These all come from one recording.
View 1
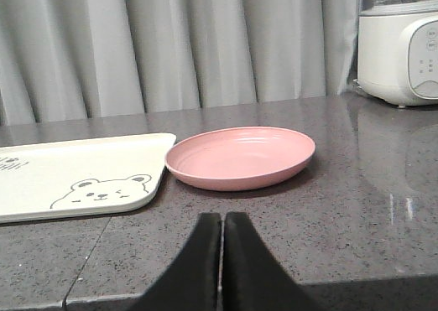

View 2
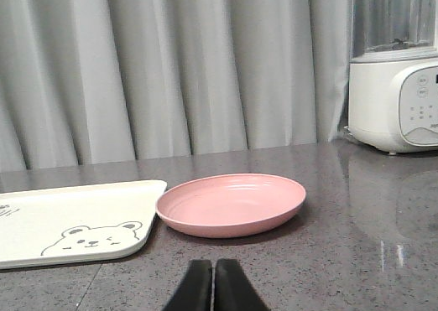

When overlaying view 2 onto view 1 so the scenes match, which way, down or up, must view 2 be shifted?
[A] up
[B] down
[A] up

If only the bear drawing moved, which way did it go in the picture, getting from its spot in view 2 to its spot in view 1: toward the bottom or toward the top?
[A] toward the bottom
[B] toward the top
[B] toward the top

